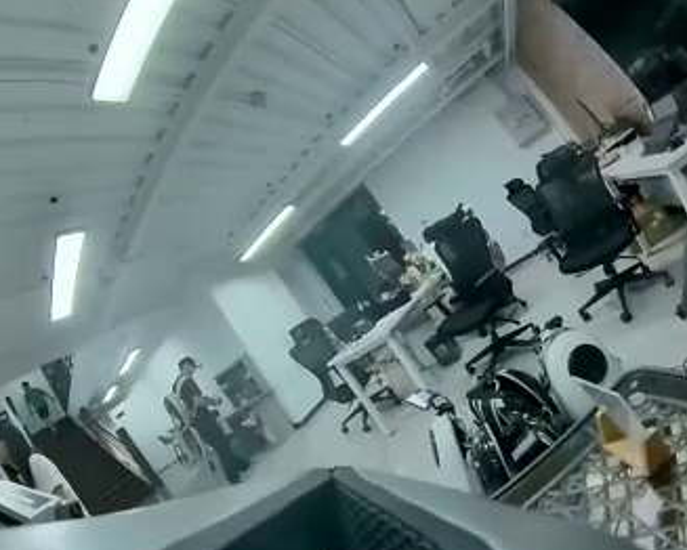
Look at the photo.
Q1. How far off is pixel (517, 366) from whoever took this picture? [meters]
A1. About 1.97 meters from the camera.

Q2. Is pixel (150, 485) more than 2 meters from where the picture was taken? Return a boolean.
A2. true

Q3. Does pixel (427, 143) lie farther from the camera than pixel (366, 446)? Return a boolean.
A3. true

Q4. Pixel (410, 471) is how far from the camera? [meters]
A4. Estimated at 1.74 meters.

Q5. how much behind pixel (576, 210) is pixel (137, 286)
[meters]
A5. Approximately 1.69 meters.

